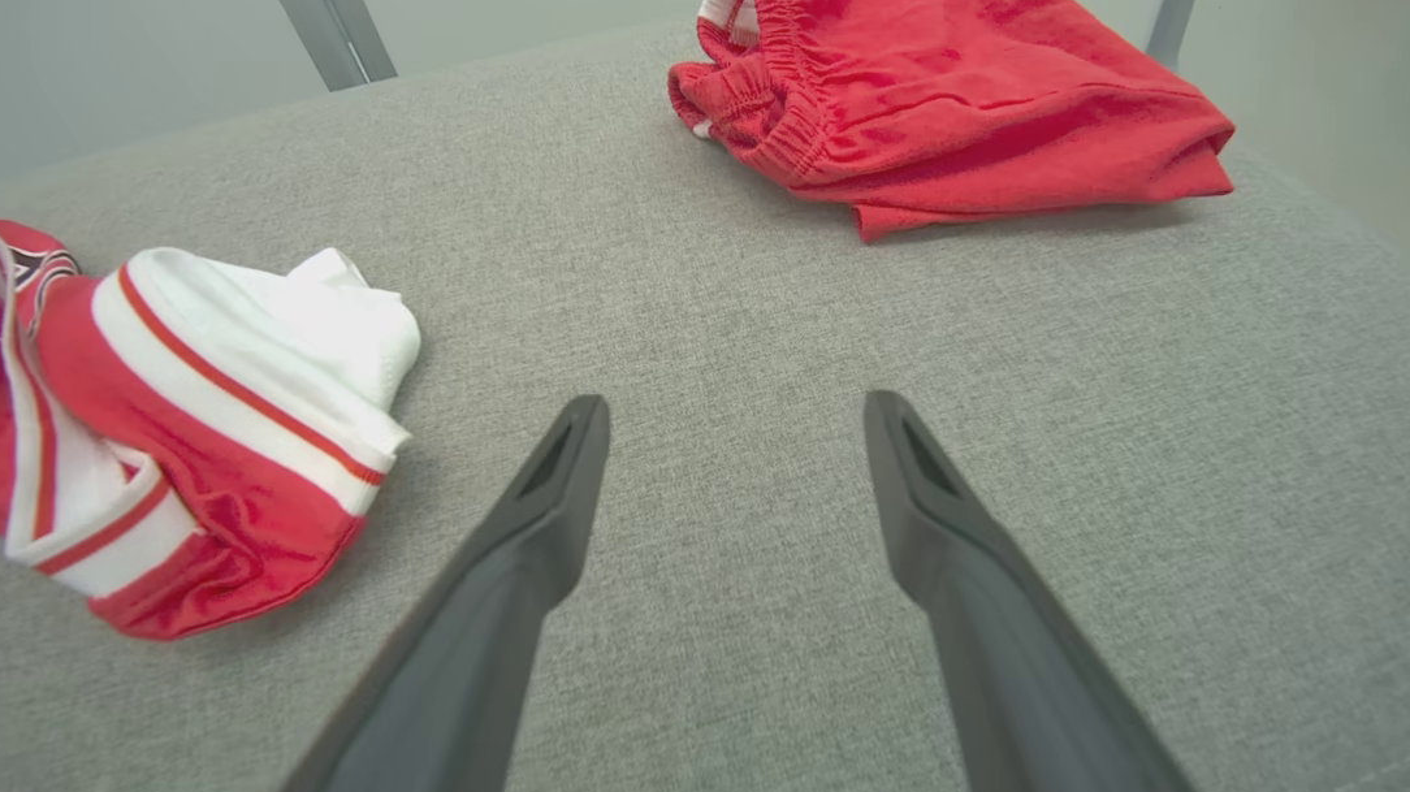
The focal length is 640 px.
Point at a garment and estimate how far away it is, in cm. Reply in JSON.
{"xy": [917, 87], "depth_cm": 22.1}
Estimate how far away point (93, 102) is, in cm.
59.1
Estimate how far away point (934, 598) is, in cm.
8.1
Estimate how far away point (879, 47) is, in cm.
27.7
